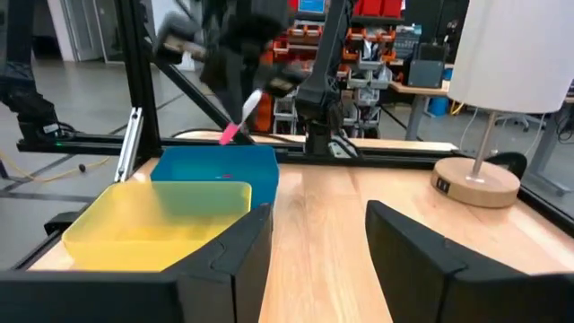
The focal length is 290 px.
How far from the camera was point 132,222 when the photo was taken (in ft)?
1.277

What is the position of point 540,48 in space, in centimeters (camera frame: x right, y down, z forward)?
(33.6, -15.2, 38.3)

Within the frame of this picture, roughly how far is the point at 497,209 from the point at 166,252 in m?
0.515

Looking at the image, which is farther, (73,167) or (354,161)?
(73,167)

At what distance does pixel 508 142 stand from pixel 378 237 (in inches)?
151.53

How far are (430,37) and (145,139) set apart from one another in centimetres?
387.4

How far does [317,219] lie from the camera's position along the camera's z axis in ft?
1.447

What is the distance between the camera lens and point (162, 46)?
30.7cm

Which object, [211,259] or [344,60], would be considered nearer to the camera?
[211,259]

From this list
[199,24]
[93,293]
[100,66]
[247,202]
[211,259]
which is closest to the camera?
[93,293]

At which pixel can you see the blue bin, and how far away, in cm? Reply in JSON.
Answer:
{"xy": [220, 170], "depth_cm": 51.2}

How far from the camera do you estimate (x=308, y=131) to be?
620mm

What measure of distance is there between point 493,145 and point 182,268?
3.677 metres

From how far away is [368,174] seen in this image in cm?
58.9

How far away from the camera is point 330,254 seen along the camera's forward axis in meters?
0.373

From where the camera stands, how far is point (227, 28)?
31.8 centimetres

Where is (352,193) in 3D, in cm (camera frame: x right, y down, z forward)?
(11.5, 5.5, 51.9)

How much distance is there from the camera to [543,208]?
47.4cm
